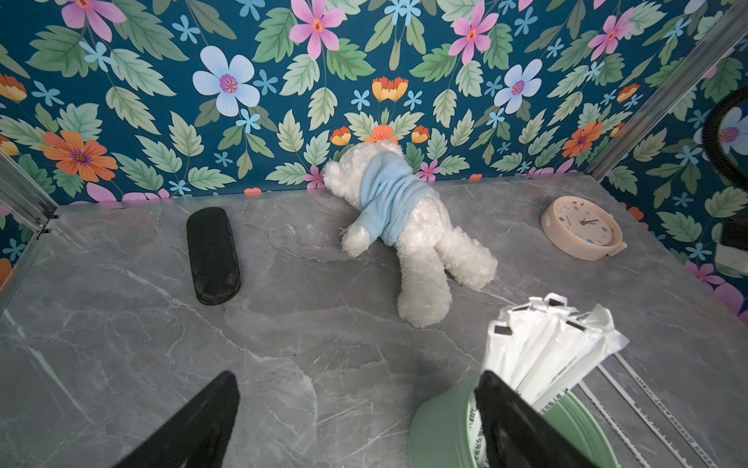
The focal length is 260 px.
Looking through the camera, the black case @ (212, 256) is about 37.6 cm away.
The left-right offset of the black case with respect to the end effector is 21.4 cm to the left.
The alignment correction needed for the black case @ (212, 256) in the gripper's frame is 21.4 cm to the left and 10.6 cm down.
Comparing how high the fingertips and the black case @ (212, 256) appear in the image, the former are lower.
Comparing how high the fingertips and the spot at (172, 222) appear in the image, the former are lower.
